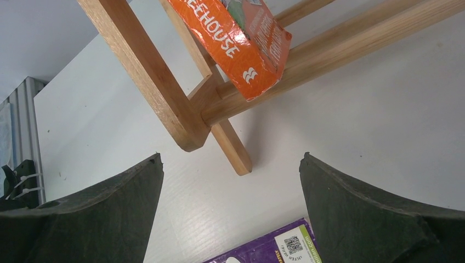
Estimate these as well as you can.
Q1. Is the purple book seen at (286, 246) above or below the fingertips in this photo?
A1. below

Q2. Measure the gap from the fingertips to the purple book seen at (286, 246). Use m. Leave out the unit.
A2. 0.103

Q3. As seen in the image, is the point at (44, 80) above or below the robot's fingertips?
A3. above

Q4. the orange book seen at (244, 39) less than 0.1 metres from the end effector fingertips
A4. yep

